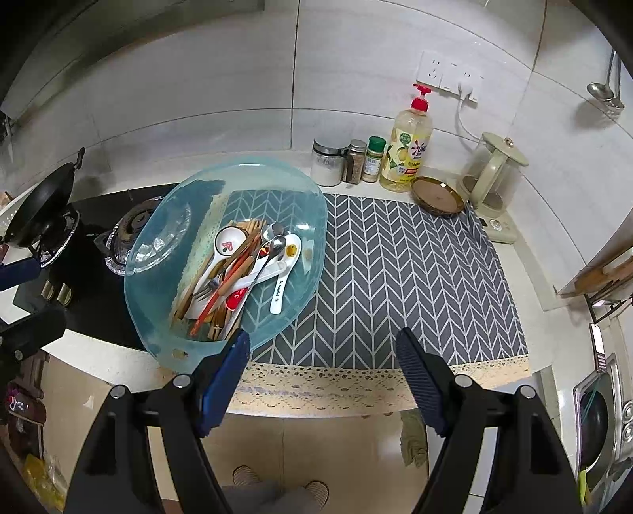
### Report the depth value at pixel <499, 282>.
0.409 meters.

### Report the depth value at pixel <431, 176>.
0.573 meters.

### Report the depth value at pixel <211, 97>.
0.406 meters.

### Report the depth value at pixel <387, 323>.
0.346 meters.

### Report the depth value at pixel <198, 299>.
0.296 meters.

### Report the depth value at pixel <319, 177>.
0.517 meters.

